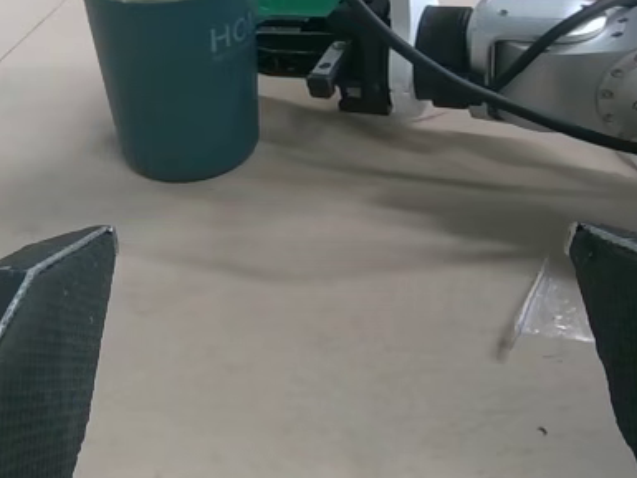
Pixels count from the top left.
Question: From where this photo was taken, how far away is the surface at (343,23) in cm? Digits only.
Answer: 31.4

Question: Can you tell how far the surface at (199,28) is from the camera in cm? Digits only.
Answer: 27.1

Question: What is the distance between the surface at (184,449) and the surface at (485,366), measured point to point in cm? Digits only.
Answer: 11.0

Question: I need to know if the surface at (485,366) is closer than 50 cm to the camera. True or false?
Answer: True

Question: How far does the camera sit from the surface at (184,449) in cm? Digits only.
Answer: 21.8

